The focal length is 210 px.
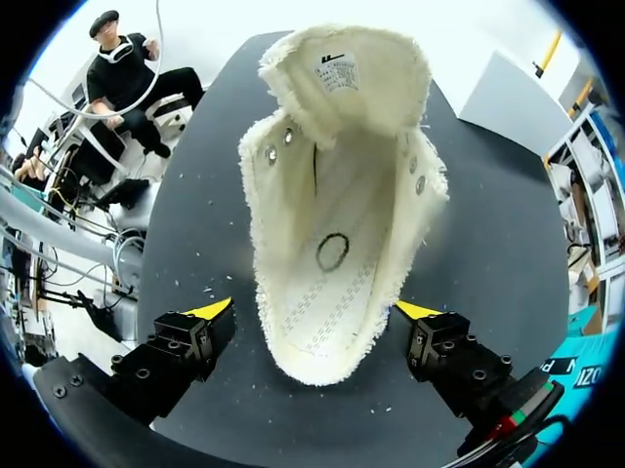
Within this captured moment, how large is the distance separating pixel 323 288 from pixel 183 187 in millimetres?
186

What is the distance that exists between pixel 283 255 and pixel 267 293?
0.03 metres

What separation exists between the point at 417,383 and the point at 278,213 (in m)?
0.18

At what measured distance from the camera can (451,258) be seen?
0.16 m

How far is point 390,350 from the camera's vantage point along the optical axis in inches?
5.61

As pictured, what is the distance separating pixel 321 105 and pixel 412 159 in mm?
65

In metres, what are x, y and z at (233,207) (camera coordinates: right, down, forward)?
(-0.076, -0.024, 0.184)

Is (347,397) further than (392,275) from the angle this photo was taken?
Yes

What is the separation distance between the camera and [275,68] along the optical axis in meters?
0.07

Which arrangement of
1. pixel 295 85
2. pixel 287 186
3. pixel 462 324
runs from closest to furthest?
1. pixel 462 324
2. pixel 295 85
3. pixel 287 186

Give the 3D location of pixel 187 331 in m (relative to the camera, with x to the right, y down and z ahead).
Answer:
(-0.049, 0.039, 0.062)

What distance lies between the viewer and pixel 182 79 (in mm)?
760

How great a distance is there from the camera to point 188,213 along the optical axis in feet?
0.61

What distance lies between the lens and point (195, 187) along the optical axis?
194 mm

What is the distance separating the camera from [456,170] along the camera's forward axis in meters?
0.19

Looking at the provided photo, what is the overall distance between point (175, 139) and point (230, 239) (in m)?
1.53

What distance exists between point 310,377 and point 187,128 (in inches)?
12.69

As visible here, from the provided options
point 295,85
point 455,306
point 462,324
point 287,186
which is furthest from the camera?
point 455,306

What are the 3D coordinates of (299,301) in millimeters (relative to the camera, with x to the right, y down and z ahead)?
(-11, 52, 147)

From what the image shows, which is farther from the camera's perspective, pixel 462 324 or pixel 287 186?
pixel 287 186

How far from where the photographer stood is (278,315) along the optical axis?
0.12m

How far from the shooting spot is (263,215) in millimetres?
99

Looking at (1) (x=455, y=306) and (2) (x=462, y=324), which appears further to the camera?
(1) (x=455, y=306)
